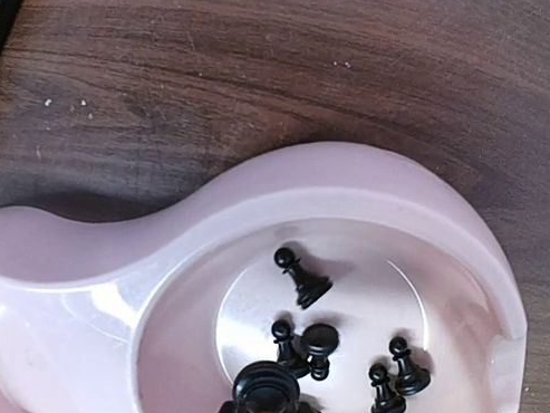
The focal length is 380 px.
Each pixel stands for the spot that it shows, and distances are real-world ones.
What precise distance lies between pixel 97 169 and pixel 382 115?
12.1 centimetres

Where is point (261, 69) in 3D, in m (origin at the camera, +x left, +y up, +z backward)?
(0.005, 0.053, -0.142)

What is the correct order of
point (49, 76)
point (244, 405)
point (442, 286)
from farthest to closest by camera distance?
point (49, 76)
point (442, 286)
point (244, 405)

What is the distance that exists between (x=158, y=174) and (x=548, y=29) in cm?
18.4

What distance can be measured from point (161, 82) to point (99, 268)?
0.265ft

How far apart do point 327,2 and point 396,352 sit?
5.63 inches

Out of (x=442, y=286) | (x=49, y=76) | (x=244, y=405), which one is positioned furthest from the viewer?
(x=49, y=76)

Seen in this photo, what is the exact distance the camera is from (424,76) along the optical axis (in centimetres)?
13.6

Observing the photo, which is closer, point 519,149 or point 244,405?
point 244,405

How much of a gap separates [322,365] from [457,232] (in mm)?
81

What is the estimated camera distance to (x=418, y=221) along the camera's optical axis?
9.3 centimetres

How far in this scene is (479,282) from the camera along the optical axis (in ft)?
0.318

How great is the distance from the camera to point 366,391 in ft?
0.487

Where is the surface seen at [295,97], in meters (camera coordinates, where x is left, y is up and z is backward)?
(-0.008, 0.042, -0.142)

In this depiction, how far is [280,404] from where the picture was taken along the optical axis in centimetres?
8.8

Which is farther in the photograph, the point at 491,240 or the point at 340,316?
the point at 340,316

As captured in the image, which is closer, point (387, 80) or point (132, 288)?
point (132, 288)

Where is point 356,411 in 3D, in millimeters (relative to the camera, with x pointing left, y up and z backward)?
(-37, -91, -150)

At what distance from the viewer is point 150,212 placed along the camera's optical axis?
0.154m

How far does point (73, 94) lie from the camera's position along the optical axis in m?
0.151

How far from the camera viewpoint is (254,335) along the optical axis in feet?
0.490

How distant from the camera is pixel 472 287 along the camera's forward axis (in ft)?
0.343

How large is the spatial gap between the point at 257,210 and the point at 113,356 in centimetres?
6.7
